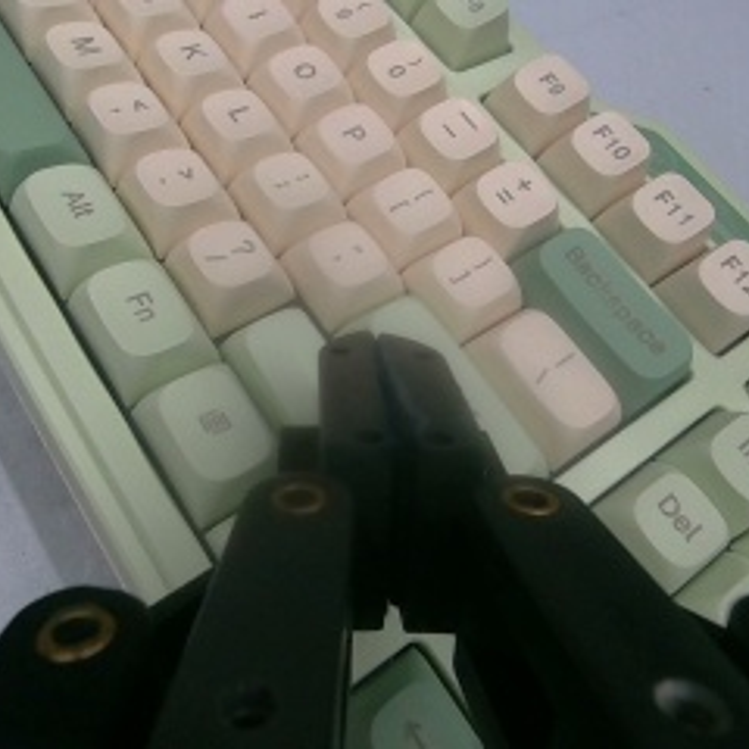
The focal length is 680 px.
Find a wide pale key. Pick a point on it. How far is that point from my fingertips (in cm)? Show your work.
Where the fingertips would meet: pixel (373, 426), depth ≈ 11.2 cm
Wide pale key: pixel (541, 366), depth ≈ 11.9 cm
Ahead = object depth − fingertip depth = 11.9 − 11.2 = 0.7 cm
Right of the fingertips ≈ 3.0 cm
Down from the fingertips ≈ -1.0 cm
Distance = √(ahead² + right² + down²) = √(0.7² + 3.0² + (-1.0)²) = 3.2 cm
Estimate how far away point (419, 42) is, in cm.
15.8
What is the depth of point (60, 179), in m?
0.119
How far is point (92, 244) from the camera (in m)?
0.114
